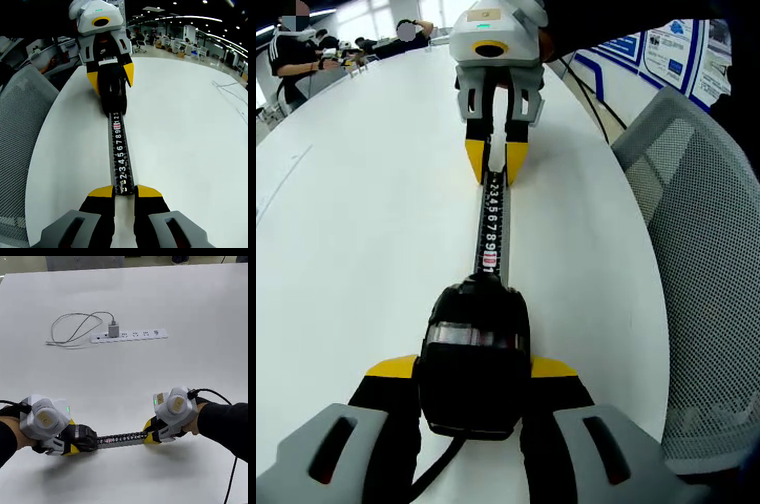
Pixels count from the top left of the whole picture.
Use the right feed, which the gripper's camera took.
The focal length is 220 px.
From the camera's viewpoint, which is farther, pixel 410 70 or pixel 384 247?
pixel 410 70

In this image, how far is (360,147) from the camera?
0.27 m

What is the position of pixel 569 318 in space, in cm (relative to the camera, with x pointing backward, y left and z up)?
(-17.5, -5.2, -5.5)

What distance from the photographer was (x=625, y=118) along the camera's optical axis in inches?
70.68

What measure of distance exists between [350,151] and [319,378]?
1.095ft

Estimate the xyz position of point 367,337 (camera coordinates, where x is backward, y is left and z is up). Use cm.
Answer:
(-14.2, 11.0, -6.9)

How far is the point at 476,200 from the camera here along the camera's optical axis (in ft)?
0.73

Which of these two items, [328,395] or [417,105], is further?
[417,105]

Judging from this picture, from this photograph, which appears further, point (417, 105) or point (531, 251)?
point (417, 105)

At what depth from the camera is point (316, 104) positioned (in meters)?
0.48

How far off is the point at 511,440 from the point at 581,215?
21.5cm

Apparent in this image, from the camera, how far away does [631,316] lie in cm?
17.9

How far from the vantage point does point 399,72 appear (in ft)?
1.81

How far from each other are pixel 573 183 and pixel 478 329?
22.5 cm

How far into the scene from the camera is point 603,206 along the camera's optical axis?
23.4cm

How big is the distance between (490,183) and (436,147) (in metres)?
0.11

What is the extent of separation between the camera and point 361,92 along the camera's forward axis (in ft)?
1.47
